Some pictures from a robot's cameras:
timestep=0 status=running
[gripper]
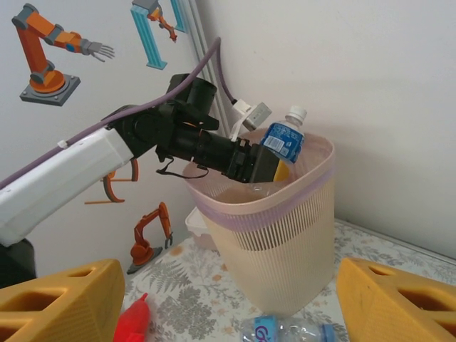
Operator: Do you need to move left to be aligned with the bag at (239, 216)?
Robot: no
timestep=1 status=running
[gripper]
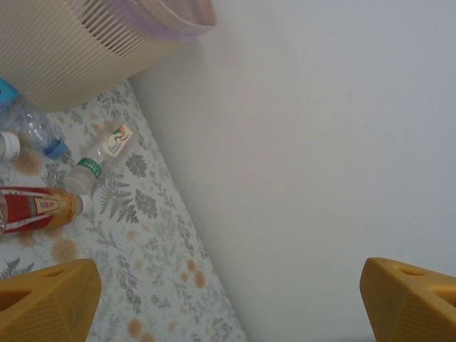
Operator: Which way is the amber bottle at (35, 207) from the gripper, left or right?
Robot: left
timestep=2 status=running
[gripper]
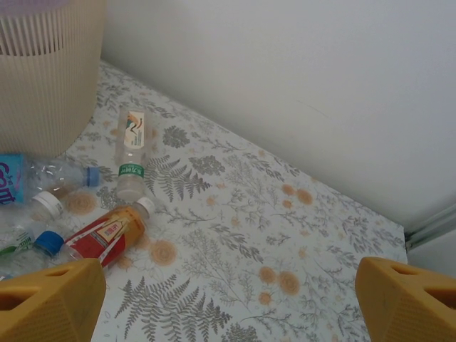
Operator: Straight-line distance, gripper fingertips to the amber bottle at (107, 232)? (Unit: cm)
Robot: 31.1 cm
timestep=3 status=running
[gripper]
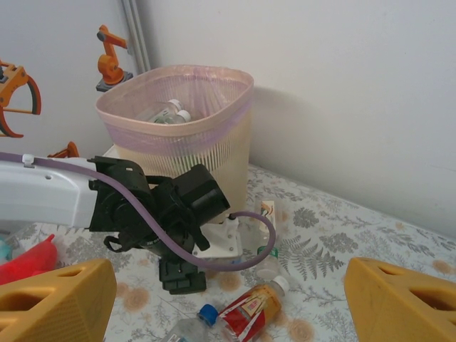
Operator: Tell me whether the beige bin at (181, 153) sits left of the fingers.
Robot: yes
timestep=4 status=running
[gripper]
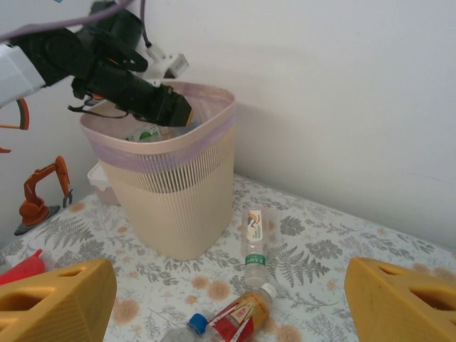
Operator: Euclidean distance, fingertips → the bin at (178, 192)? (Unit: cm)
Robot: 39.1 cm
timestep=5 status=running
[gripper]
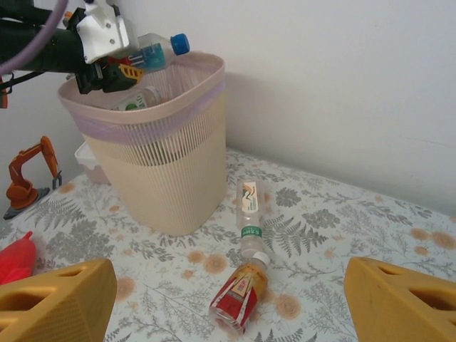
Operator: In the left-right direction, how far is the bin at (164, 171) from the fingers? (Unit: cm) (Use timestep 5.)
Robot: left 10.5 cm
